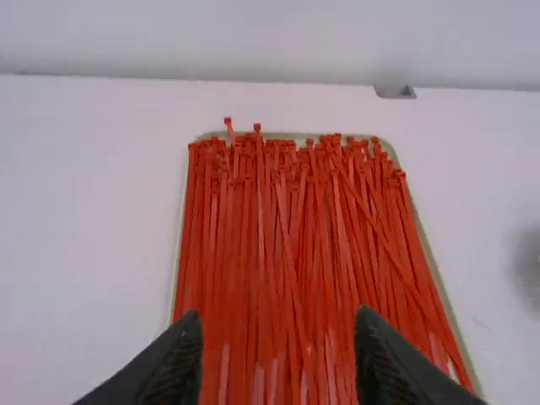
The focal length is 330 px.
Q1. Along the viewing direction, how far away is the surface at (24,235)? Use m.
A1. 0.327 m

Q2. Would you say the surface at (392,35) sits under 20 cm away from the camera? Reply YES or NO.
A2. NO

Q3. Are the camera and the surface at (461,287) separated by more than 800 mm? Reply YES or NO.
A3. NO

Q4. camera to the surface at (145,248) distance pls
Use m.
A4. 0.330 m

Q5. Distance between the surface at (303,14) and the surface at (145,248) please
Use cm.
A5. 37.5 cm

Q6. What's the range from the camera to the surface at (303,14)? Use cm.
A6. 45.6 cm

